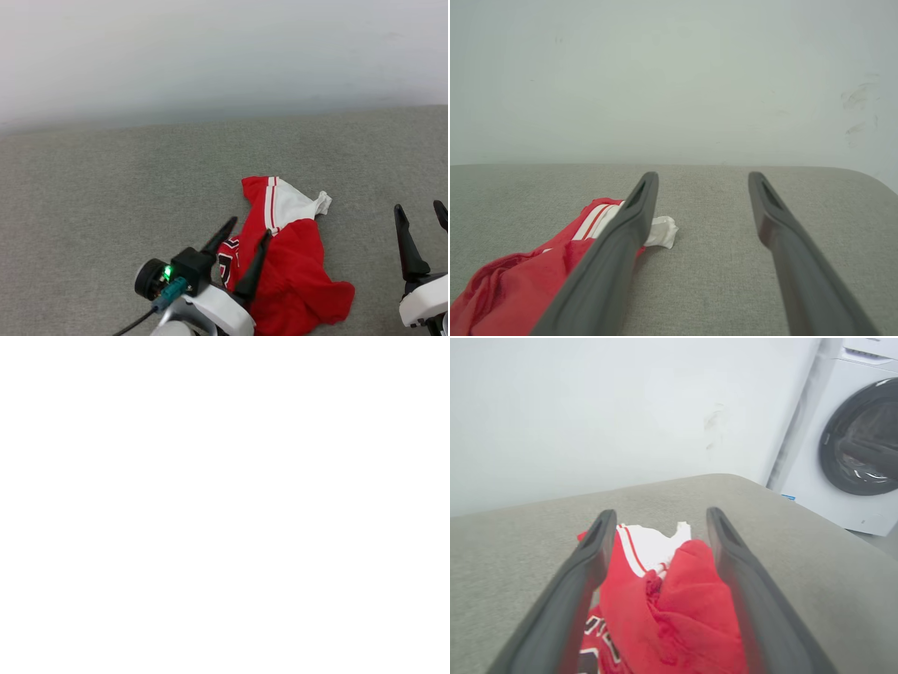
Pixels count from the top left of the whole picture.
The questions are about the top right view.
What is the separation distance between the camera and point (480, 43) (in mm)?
596

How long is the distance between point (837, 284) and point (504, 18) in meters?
0.775

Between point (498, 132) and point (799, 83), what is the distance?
2.809 ft

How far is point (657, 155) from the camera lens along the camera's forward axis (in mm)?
676

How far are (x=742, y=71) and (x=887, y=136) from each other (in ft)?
1.449

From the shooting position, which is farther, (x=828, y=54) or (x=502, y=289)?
(x=828, y=54)

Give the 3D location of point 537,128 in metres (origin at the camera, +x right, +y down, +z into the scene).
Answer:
(-0.393, -0.114, 0.693)

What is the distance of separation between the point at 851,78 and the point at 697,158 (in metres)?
0.441

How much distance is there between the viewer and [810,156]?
1.992ft

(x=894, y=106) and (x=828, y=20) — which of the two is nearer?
(x=828, y=20)

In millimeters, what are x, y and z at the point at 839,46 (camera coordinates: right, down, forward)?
(378, -279, 470)

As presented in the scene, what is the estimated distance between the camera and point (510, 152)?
75.1 centimetres

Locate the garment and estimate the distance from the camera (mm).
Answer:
(518,284), 176 mm

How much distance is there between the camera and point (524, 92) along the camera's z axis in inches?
25.37

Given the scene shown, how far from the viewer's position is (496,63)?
61.6 centimetres

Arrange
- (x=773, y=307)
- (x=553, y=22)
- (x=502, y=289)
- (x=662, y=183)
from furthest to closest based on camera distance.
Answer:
1. (x=553, y=22)
2. (x=662, y=183)
3. (x=773, y=307)
4. (x=502, y=289)

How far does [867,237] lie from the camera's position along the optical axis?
0.921ft

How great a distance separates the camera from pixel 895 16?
42.1 centimetres
